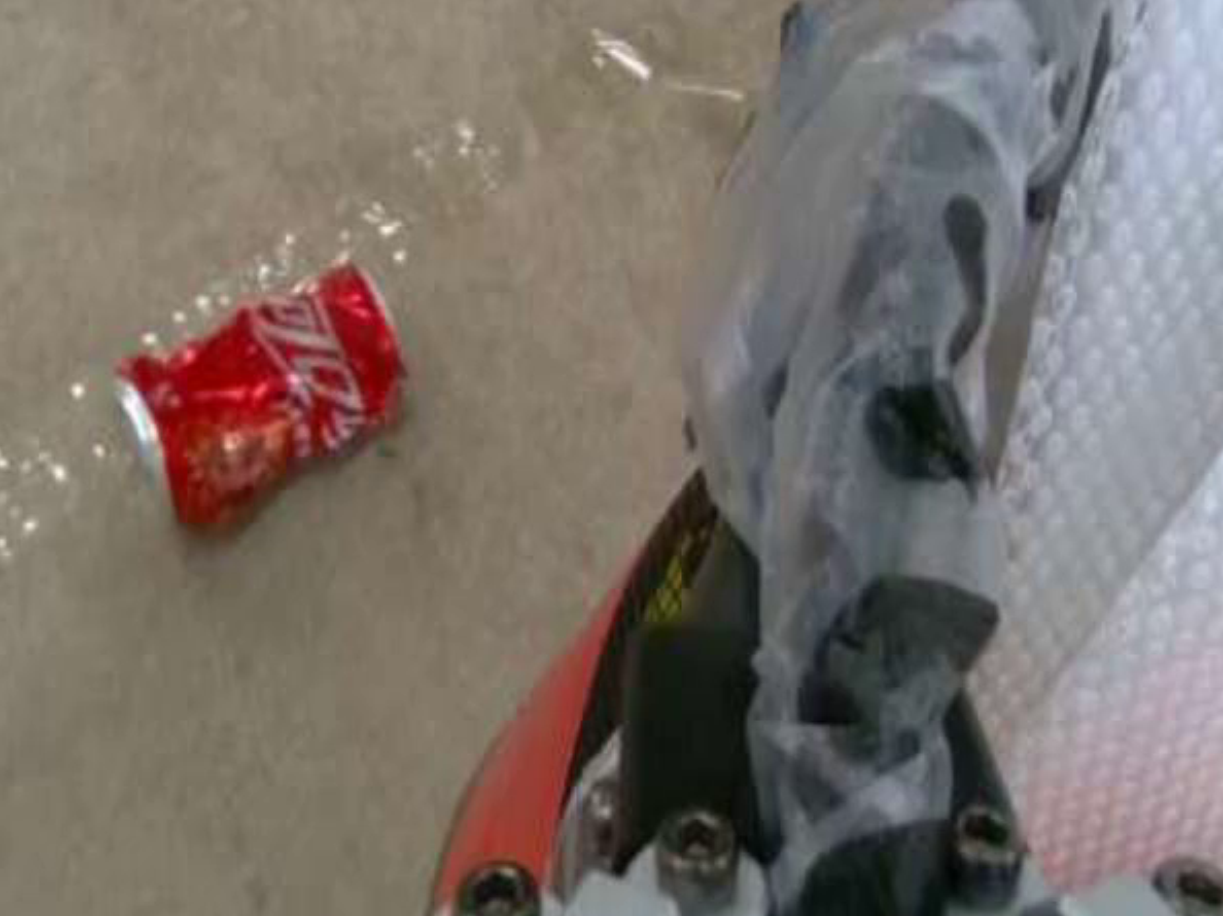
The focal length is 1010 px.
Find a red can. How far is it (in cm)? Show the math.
Pixel: (258, 396)
Edge pixels: (146, 456), (397, 337)
Size in the image = sqrt((397 - 146)**2 + (456 - 337)**2) = 278 px
Actual size ~ 12.0 cm
Distance = focal length * actual size / size in the image = 1010 * 12.0 / 278 = 43.6 cm
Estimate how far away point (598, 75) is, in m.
0.652
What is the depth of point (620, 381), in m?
0.584
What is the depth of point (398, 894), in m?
0.457
